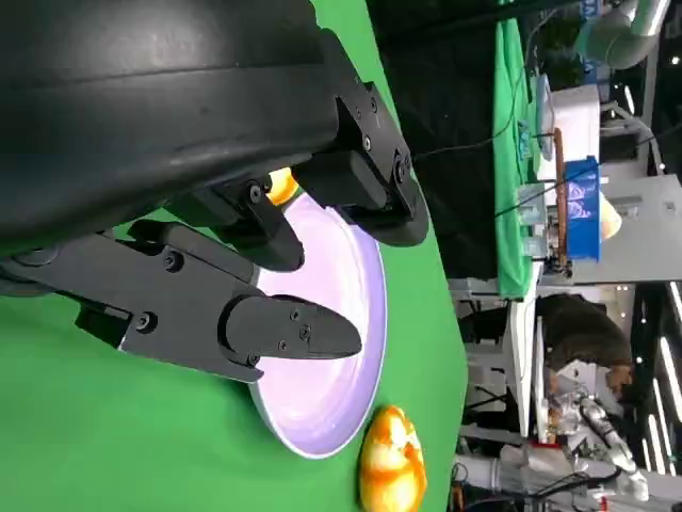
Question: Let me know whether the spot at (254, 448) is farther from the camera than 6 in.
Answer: Yes

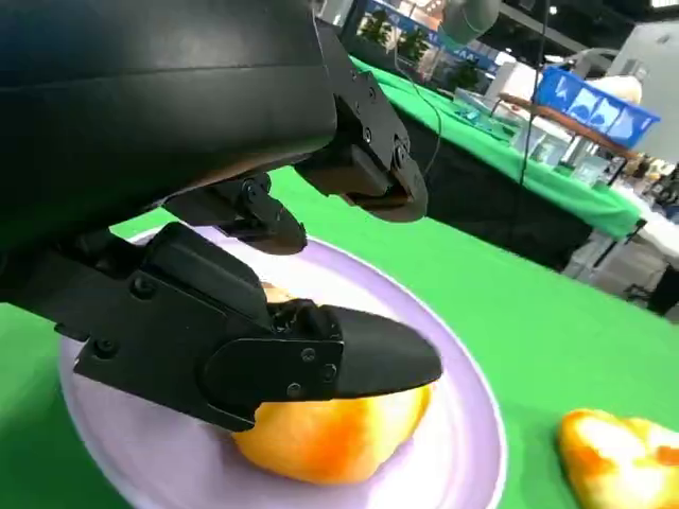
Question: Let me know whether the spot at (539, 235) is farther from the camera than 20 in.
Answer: Yes

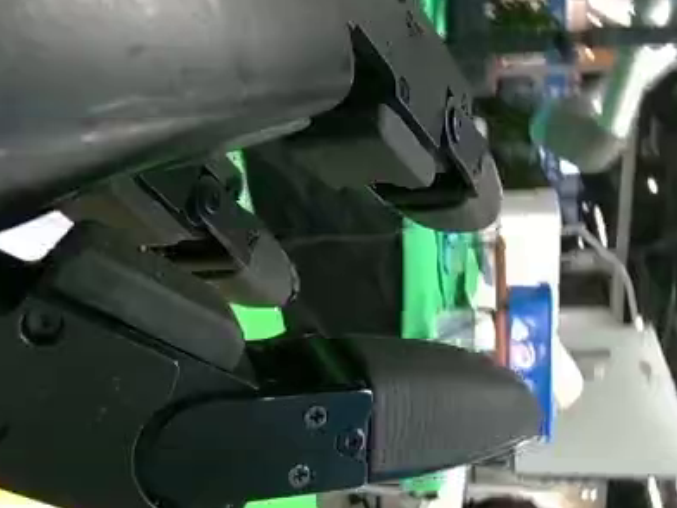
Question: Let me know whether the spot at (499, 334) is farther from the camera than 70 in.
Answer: No

